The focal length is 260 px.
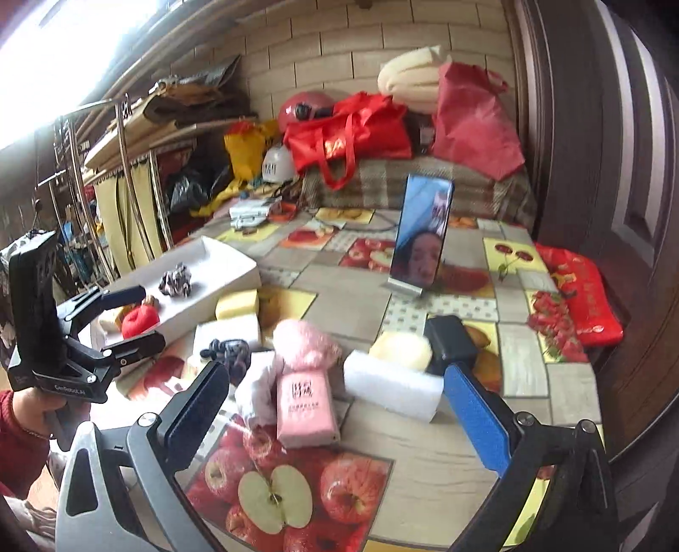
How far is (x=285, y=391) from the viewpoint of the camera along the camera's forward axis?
0.717 feet

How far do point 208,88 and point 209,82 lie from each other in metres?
0.063

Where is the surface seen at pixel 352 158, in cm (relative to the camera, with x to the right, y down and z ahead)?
(4.5, -35.8, 66.6)

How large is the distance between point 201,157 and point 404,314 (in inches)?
49.19

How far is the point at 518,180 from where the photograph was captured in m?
0.511

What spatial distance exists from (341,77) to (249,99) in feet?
1.624

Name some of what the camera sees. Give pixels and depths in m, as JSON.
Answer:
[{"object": "white foam block", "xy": [395, 382], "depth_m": 0.198}, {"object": "cream sponge", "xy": [403, 348], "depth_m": 0.255}, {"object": "pink fluffy puff", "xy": [306, 344], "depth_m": 0.247}, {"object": "black block", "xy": [450, 340], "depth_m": 0.243}, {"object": "pink tissue pack", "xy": [304, 408], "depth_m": 0.202}]

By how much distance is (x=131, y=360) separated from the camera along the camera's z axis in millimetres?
137

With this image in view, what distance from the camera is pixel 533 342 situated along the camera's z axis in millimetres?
250

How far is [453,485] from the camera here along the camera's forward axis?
0.150 m

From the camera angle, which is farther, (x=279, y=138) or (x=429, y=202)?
(x=279, y=138)

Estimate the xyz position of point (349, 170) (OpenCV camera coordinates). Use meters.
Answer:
(0.037, -0.328, 0.680)

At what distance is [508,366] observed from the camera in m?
0.237

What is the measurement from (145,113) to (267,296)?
33.43 inches

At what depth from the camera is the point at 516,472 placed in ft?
0.136

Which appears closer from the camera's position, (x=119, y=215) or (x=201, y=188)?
(x=201, y=188)

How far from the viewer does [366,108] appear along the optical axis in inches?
24.83
